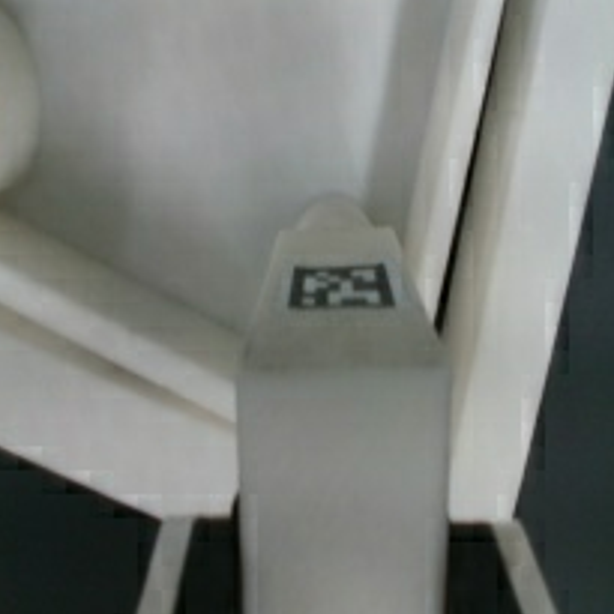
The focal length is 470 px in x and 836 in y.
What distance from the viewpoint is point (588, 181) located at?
124 mm

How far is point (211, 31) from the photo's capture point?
144 millimetres

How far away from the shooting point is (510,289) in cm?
12.9

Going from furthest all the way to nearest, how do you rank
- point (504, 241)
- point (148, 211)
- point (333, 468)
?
point (148, 211), point (504, 241), point (333, 468)

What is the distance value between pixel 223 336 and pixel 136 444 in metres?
0.03

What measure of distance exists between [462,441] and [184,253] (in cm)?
9.2

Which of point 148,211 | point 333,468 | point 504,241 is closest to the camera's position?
point 333,468

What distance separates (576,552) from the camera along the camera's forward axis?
0.561 feet

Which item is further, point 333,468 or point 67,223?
point 67,223

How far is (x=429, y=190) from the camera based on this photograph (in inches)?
5.53

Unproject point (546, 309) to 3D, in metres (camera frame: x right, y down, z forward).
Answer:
(0.065, 0.000, 0.129)

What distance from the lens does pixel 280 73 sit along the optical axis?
0.15 m

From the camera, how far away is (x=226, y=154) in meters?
0.15

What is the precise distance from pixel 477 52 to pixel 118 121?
108mm

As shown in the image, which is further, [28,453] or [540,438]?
[540,438]

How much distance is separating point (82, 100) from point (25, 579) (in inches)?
4.07

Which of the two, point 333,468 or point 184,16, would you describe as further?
point 184,16

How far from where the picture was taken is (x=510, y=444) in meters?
0.14

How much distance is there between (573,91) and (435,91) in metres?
0.04

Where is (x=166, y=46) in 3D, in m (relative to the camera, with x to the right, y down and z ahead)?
(-0.043, -0.045, 0.145)

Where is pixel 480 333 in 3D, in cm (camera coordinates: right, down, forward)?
(4.8, 0.4, 13.1)

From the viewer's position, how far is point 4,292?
133 millimetres

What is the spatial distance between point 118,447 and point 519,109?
122mm
